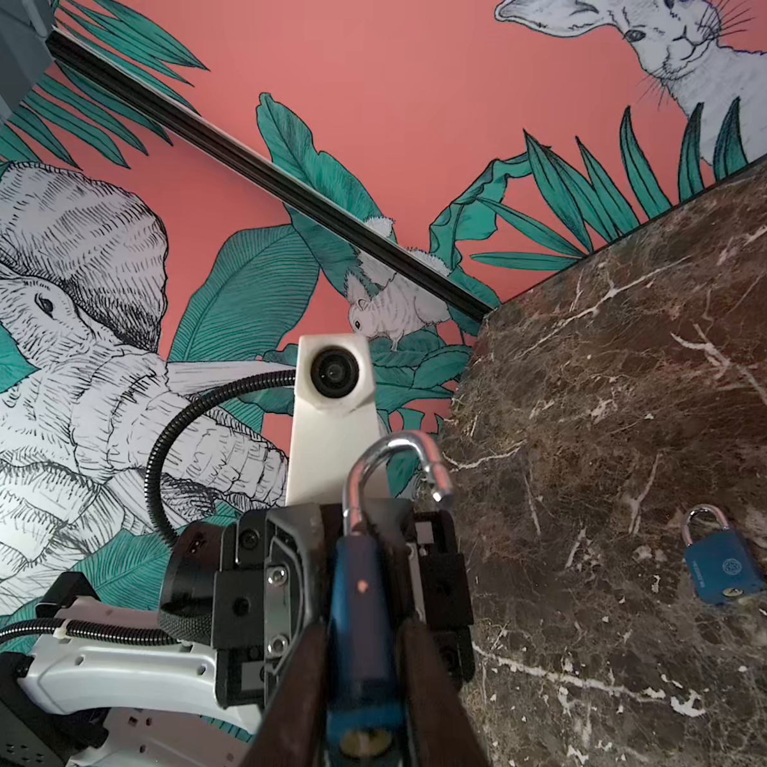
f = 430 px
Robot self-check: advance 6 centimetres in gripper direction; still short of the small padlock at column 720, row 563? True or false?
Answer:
true
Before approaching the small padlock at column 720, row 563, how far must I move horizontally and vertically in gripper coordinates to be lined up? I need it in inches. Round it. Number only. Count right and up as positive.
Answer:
9, -5
